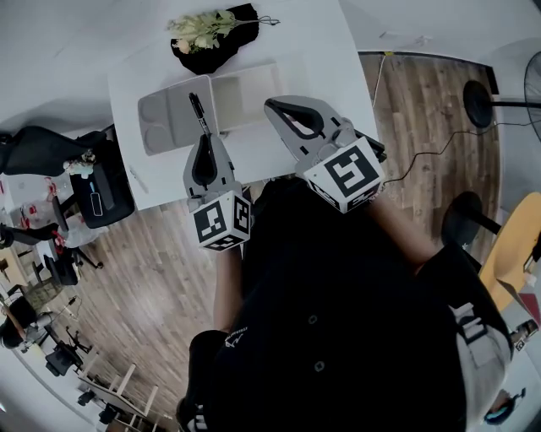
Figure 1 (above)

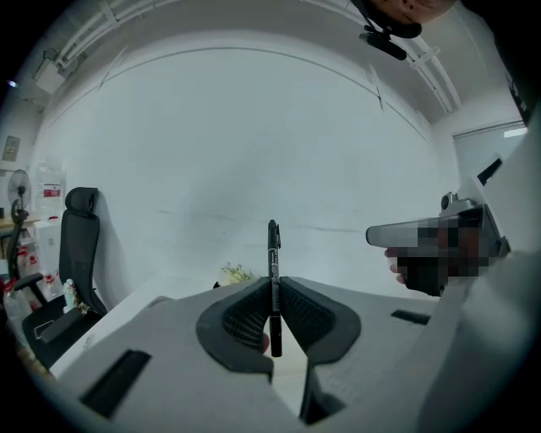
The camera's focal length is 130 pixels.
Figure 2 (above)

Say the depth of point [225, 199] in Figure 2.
About 0.518 m
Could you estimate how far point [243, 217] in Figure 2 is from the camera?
About 0.534 m
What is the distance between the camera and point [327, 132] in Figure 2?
About 0.565 m
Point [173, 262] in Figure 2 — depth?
About 0.495 m
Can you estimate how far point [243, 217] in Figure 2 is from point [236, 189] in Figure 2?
About 0.122 m
